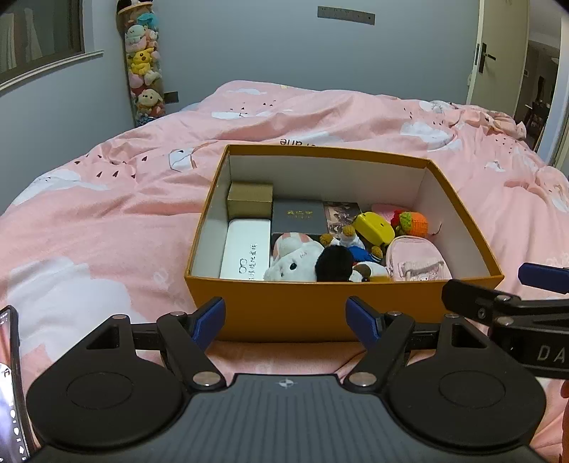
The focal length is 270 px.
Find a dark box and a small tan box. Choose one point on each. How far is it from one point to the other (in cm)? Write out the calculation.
Dark box: at (297, 217), depth ~ 32.3 cm
Small tan box: at (249, 201), depth ~ 31.1 cm
Offset in the image plane ~ 6.0 cm
Depth offset = 32.3 - 31.1 = 1.2 cm
Distance = sqrt(offset in the image plane**2 + depth offset**2) = sqrt(6.0**2 + 1.2**2) = 6.1 cm
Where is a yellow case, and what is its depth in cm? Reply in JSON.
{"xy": [373, 228], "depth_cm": 28.3}
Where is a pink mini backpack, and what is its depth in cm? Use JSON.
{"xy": [418, 258], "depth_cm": 26.2}
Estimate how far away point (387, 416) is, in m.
0.05
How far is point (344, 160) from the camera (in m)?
0.31
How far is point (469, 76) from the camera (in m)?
1.11
